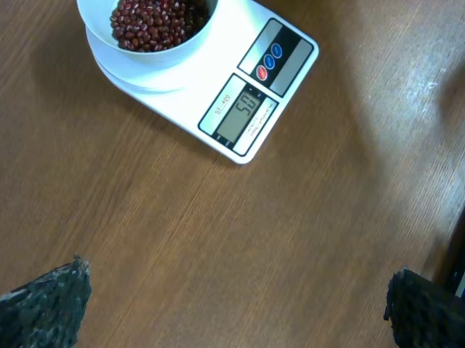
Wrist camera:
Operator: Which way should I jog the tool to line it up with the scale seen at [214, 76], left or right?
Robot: Left
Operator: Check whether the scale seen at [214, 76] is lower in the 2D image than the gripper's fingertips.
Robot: Nope
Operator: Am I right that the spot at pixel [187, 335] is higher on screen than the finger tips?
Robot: Nope
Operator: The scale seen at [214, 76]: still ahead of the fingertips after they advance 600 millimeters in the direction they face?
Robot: Nope
